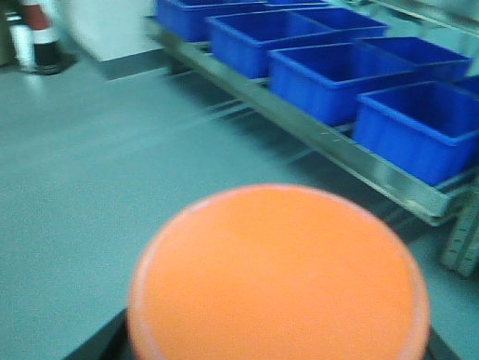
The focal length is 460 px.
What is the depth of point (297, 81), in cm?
157.1
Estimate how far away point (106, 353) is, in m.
0.09
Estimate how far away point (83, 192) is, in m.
1.79
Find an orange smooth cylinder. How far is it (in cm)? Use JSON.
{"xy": [278, 309], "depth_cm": 8.0}
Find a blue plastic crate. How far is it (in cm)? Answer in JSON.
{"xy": [322, 79], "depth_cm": 147.7}
